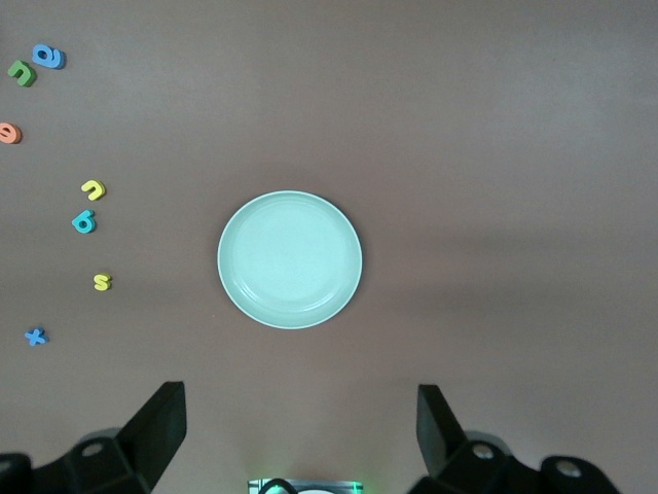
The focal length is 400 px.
Question: Depth of the blue plate from the viewer in cm? Format: JSON
Answer: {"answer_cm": 56.8}

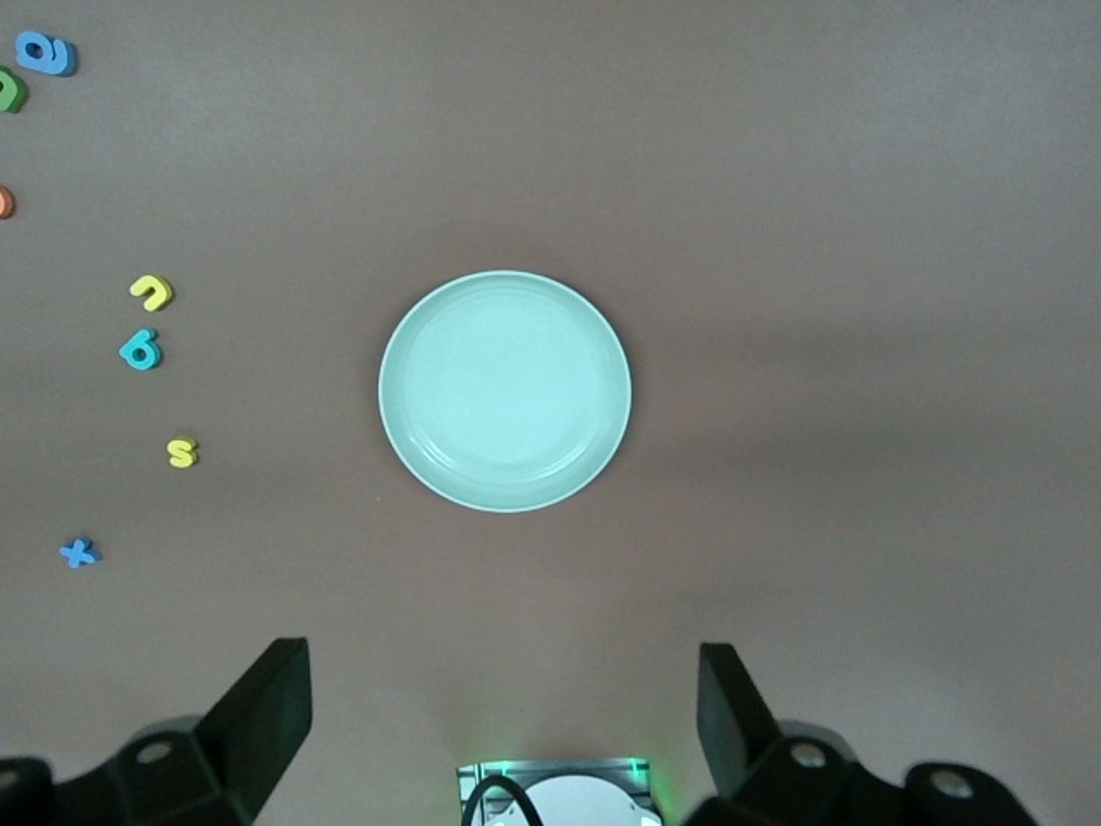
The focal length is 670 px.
Question: Depth of the blue plate from the viewer in cm? Format: JSON
Answer: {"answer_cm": 54.4}

